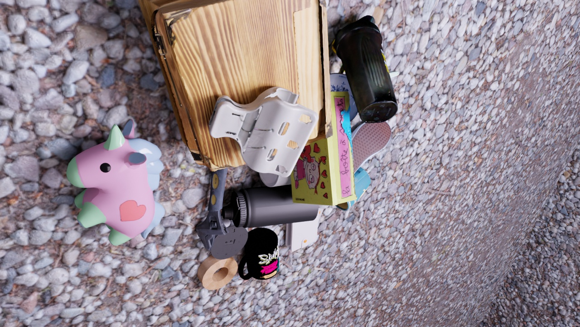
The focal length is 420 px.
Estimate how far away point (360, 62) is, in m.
0.762
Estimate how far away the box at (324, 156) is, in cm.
83.4
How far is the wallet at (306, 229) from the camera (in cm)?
111.1
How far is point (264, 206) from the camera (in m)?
0.865
